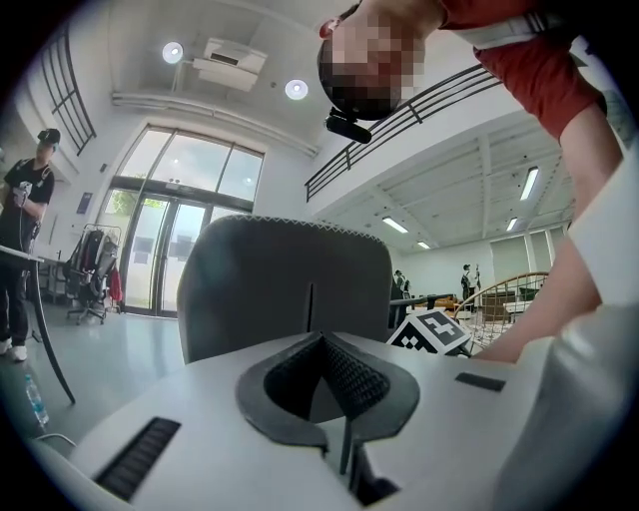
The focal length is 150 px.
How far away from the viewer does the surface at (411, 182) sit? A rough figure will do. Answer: Approximately 8 ft
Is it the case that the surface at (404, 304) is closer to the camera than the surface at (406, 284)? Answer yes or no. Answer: Yes
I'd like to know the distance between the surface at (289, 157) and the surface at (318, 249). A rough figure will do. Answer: Approximately 16 ft
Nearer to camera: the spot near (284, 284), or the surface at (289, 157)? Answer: The spot near (284, 284)
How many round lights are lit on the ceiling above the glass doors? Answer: There are two round lights lit on the ceiling.
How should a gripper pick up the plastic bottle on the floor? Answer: Grip it gently around the middle and keep it upright, so the thin plastic isn't crushed.
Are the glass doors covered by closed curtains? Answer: No, the glass doors are not covered by curtains.
